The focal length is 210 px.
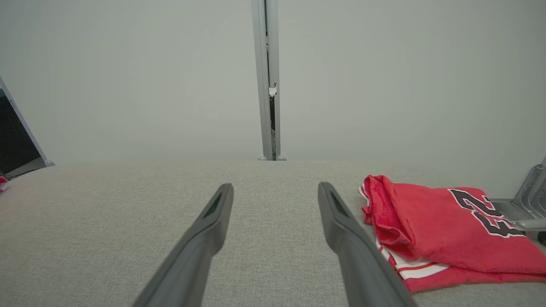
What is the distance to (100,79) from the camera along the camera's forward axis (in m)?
0.71

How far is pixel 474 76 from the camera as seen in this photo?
61.9cm

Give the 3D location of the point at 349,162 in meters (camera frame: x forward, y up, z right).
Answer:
(0.488, 0.018, 0.178)

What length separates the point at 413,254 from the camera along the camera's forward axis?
0.22 metres

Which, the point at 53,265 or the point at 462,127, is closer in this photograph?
the point at 53,265

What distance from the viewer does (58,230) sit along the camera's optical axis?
0.31 metres

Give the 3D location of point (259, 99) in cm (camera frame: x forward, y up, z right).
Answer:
(71.3, 23.9, -4.4)

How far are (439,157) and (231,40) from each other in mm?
824

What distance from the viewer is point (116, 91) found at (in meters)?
0.73

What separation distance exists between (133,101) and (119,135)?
0.546 ft

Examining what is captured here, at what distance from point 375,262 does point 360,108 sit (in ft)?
2.39

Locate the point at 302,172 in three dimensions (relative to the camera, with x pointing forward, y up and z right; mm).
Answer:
(448, -3, 63)

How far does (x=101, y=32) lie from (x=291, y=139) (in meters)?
0.70

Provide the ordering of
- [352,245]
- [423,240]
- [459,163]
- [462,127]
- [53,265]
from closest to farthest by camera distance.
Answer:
[352,245], [423,240], [53,265], [462,127], [459,163]

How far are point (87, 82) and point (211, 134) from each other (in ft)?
1.52

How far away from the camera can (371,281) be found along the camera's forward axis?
2.42 inches

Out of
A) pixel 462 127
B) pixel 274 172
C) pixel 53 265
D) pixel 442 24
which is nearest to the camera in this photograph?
pixel 53 265

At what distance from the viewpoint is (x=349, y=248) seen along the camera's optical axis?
73mm

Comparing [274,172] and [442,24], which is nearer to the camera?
[274,172]

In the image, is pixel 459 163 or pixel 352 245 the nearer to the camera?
pixel 352 245

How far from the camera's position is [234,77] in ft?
2.24

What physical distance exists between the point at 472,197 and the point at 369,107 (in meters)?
0.46

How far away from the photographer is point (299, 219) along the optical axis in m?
0.31
